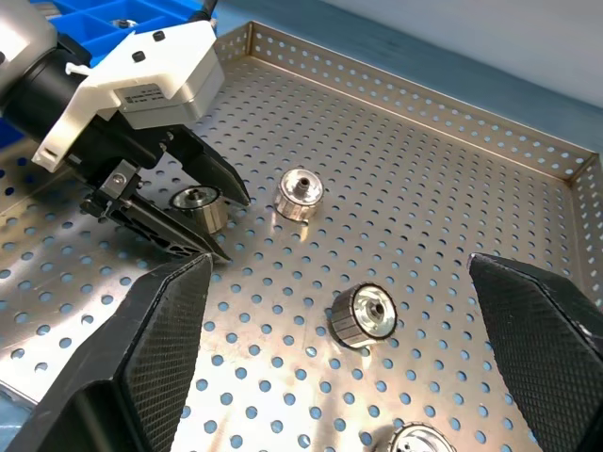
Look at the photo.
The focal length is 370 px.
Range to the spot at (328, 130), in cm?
Roughly 38.0cm.

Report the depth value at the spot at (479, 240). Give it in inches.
12.5in, roughly.

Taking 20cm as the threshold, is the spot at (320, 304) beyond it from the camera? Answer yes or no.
Yes

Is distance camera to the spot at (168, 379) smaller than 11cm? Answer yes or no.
Yes

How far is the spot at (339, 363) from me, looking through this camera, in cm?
Roughly 22.3cm from the viewpoint.

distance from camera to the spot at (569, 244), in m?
The spot at (569, 244) sits about 0.339m away.

